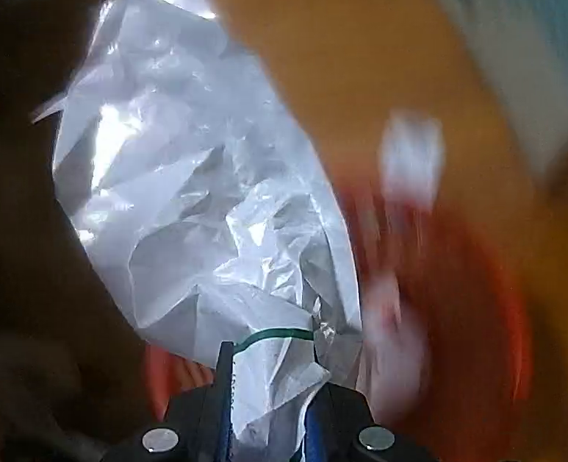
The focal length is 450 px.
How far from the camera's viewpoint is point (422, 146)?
0.560 meters

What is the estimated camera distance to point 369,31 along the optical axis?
625 mm

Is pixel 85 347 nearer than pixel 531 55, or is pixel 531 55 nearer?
pixel 531 55

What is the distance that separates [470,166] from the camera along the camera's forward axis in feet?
1.775

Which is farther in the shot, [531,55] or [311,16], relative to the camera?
[311,16]

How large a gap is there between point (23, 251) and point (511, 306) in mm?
738

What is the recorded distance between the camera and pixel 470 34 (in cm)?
55.2

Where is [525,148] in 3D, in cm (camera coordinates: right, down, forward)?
(31.3, -10.8, 51.8)

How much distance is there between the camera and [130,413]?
0.572 m

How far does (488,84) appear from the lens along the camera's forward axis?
1.834 ft

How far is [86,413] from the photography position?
58.6 cm

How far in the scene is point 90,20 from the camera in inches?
31.25

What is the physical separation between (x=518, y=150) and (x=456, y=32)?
20.4 cm

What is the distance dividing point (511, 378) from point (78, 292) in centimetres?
60.2

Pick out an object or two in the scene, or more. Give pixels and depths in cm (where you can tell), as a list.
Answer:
- crumpled plastic bag (204, 180)
- red bin (483, 298): 30.0 cm

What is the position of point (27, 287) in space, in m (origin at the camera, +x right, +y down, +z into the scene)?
(-0.433, 0.093, 0.671)

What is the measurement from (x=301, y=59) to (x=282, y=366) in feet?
1.974

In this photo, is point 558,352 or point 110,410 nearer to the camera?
point 558,352
